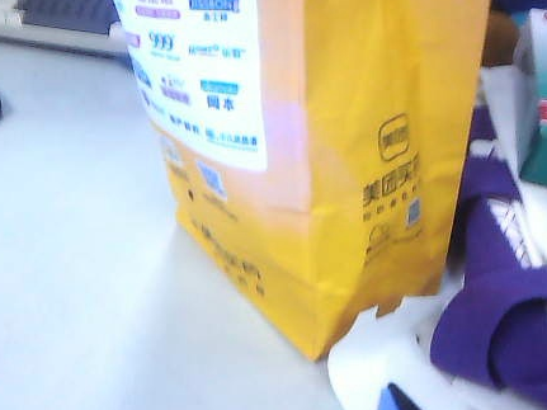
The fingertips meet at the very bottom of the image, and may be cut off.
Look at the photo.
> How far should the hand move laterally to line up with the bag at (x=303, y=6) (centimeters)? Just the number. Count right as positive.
3.8
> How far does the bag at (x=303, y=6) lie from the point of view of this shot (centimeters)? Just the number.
20.7
